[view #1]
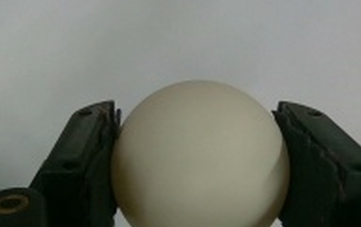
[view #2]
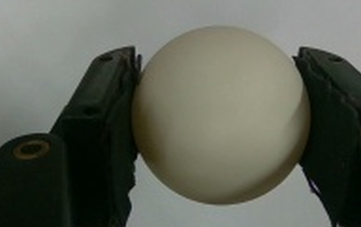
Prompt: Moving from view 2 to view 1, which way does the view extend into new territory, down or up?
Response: up

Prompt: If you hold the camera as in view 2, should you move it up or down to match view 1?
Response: up

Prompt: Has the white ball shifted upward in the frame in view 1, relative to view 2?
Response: no

